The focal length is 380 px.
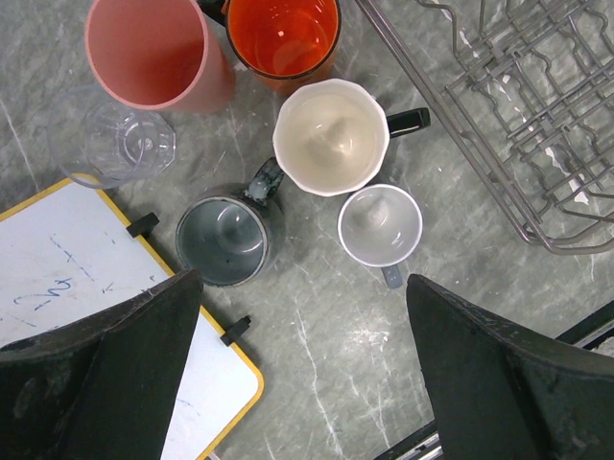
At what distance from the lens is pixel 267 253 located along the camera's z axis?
1.042 ft

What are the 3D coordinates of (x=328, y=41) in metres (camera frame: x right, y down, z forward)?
(0.021, -0.176, 0.344)

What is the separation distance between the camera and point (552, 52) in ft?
1.16

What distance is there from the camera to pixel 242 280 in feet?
1.07

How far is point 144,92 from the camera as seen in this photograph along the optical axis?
0.985 feet

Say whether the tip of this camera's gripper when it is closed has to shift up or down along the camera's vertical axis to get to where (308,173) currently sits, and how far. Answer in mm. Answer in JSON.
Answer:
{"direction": "up", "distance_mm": 63}

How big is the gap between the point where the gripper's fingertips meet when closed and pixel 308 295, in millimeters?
268

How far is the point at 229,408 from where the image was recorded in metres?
0.38

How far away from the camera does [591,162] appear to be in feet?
1.21

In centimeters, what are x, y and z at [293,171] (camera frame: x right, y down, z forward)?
(-1.0, -4.6, 28.1)

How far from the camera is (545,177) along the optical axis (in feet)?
1.23

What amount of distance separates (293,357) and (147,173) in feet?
0.85

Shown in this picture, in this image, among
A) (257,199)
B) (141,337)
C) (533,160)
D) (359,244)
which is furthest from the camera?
(533,160)

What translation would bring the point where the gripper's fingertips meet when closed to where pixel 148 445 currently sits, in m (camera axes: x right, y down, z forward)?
(-0.045, 0.040, -0.046)

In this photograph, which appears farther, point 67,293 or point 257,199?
point 67,293

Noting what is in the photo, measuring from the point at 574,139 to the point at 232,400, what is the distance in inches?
17.03

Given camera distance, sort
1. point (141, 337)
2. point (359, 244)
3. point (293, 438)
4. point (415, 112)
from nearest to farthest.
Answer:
point (141, 337) < point (415, 112) < point (359, 244) < point (293, 438)

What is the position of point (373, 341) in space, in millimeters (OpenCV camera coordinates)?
(75, 121, 417)

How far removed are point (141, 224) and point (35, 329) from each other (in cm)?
13.0

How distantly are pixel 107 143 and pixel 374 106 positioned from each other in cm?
29.0

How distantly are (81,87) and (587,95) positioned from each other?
0.51 m

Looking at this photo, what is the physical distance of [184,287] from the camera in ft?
0.41

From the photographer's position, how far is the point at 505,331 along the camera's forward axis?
0.291ft

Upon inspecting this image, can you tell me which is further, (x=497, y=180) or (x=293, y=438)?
(x=293, y=438)

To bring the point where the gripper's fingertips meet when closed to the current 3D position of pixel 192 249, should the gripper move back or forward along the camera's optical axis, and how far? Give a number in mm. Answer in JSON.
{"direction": "forward", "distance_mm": 191}

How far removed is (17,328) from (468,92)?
472 mm
